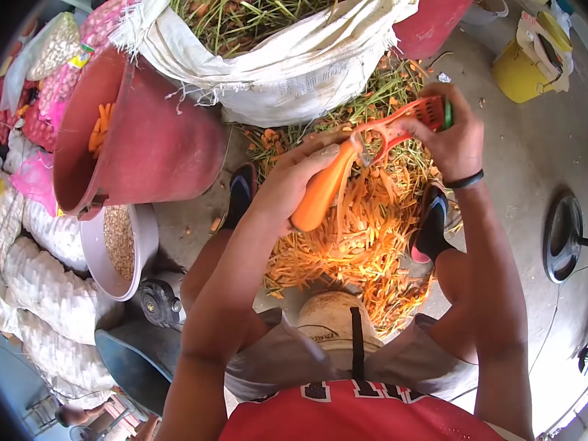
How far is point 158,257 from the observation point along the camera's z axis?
841mm

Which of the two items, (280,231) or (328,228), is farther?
(328,228)

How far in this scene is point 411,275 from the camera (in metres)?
0.701

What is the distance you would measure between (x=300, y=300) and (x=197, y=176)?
0.557 m

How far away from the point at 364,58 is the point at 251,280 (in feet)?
1.396

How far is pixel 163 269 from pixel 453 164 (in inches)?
37.96

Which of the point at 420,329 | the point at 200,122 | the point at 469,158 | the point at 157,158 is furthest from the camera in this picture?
the point at 200,122

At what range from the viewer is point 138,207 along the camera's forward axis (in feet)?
2.351

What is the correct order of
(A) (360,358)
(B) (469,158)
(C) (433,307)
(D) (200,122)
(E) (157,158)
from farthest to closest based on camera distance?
(C) (433,307)
(D) (200,122)
(E) (157,158)
(A) (360,358)
(B) (469,158)

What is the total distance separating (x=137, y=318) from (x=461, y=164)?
1298 millimetres

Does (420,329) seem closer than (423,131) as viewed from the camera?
No

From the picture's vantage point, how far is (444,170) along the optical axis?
0.209 meters

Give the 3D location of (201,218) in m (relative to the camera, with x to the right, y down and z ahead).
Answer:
(-0.363, -0.009, 0.839)

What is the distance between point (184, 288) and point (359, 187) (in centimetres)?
43.6

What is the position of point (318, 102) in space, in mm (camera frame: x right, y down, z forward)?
(49, -255, 441)

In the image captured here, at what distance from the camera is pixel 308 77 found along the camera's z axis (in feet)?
1.059

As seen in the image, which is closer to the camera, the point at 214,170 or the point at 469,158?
the point at 469,158

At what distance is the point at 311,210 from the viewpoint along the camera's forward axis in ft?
0.806

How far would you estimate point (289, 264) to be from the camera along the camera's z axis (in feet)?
2.419

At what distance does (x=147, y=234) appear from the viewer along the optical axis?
753mm

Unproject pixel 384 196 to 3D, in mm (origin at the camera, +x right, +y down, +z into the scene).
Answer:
(243, -66, 577)

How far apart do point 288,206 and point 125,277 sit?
1048 mm

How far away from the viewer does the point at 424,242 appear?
64.6cm
